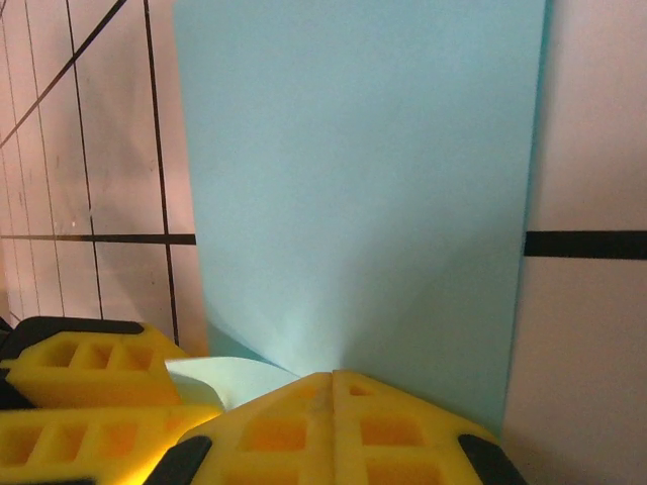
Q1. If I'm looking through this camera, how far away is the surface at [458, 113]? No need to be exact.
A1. Approximately 7 cm.

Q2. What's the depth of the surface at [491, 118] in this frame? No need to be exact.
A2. Approximately 7 cm.

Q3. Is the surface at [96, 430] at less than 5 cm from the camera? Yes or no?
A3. No.

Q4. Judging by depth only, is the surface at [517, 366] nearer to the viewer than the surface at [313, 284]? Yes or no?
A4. Yes.

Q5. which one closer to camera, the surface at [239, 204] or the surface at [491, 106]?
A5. The surface at [491, 106].

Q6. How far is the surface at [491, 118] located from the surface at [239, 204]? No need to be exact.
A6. Approximately 8 cm.

